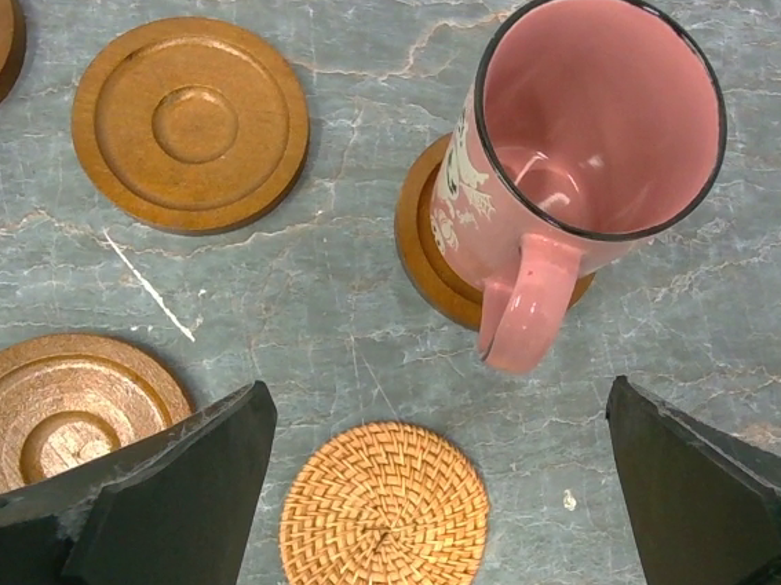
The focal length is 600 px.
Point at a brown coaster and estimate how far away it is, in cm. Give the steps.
Position in the image: (423, 251)
Edge pixels: (417, 161), (449, 318)
Size in the image = √((449 − 417)² + (318 − 161)²) = 160 px
Actual size ≈ 8.2 cm
Depth = focal length × actual size ÷ size in the image = 600 × 8.2 ÷ 160 = 30.8 cm
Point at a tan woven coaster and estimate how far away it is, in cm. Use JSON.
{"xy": [386, 532], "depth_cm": 27.9}
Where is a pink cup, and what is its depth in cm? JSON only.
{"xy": [595, 120], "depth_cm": 26.1}
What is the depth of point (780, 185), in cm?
34.7
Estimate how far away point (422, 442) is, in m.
0.29
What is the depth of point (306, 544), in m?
0.27
